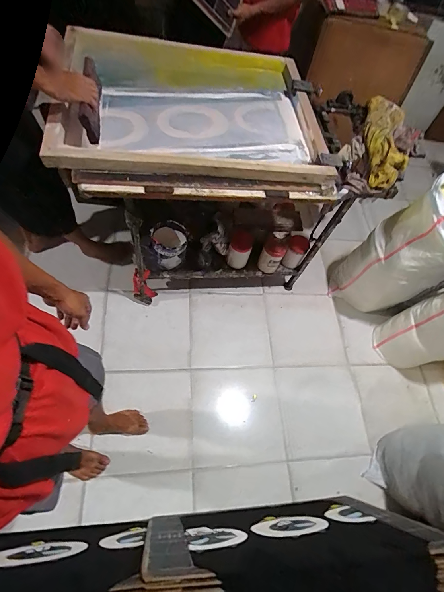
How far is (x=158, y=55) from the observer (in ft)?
4.096

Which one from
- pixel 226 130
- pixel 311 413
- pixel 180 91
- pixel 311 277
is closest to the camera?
pixel 226 130

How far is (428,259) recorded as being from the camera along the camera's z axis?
1179mm

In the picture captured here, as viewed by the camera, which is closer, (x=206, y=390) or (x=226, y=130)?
(x=226, y=130)

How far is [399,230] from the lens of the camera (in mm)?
1294

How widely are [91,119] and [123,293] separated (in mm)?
862

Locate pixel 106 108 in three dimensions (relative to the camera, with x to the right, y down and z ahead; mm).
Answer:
(-393, -635, 1045)

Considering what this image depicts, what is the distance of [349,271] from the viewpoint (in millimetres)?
1579

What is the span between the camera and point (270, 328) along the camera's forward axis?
1615 mm

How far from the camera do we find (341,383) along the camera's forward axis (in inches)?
60.63

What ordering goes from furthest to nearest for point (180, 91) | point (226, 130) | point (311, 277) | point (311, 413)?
1. point (311, 277)
2. point (311, 413)
3. point (180, 91)
4. point (226, 130)

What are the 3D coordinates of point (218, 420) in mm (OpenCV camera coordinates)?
(-17, 560, 1392)

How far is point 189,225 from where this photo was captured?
1550mm

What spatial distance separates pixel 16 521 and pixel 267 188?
4.575ft

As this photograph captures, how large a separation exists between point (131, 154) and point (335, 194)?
665mm

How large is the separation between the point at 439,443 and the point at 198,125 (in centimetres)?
143.9

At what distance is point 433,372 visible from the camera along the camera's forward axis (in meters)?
1.602

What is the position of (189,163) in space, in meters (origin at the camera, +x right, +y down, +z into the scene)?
(-0.101, -0.416, 0.970)

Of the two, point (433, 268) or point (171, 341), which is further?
point (171, 341)

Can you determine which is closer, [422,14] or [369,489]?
[369,489]

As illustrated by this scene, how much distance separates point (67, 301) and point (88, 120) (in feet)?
1.772

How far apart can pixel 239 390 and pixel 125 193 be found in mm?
996

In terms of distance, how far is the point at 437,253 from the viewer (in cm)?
114.1
